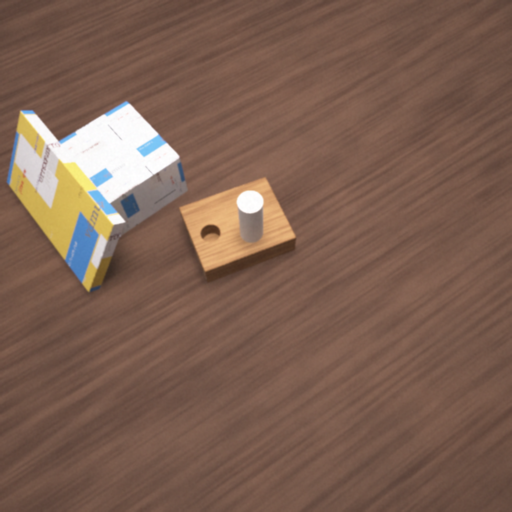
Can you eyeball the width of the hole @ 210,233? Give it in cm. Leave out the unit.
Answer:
1.7
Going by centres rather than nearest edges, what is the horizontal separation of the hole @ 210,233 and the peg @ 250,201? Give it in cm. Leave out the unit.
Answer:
3.4
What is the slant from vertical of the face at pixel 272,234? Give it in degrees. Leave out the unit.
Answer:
90
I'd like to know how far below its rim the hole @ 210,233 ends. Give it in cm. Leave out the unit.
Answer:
1.6
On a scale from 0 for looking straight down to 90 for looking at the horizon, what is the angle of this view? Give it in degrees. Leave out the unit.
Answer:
26
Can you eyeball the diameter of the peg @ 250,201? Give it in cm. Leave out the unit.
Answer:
1.9
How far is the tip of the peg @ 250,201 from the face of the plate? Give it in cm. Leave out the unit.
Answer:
4.7
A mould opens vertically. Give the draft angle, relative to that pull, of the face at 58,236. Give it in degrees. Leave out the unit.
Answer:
35
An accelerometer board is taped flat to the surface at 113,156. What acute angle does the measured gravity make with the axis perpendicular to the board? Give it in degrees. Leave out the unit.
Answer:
0
